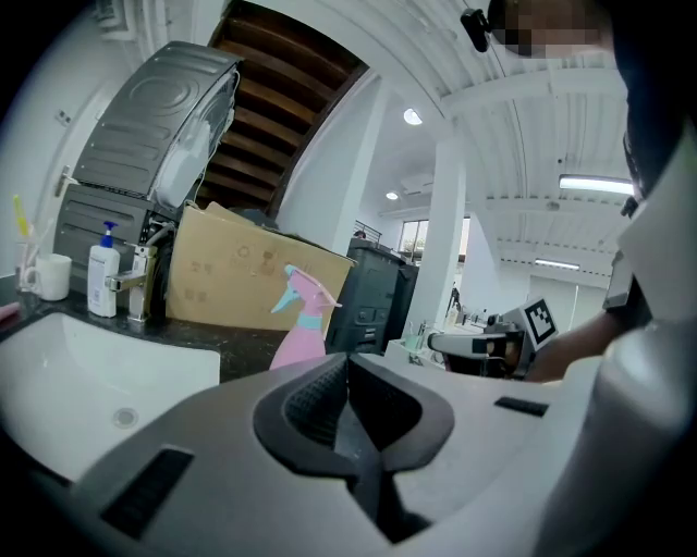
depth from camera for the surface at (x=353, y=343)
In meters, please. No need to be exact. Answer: It's roughly 1.09 meters from the lens.
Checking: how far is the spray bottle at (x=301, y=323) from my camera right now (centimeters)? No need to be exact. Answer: I'd estimate 19 centimeters.
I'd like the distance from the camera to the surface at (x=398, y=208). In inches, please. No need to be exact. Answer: The camera is 198 inches from the surface at (x=398, y=208).
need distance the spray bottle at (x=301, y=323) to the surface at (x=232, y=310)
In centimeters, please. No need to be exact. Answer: It comes to 32 centimeters.
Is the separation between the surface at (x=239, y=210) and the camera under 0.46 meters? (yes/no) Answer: no
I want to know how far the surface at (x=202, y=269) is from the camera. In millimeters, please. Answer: Looks like 324 millimeters.
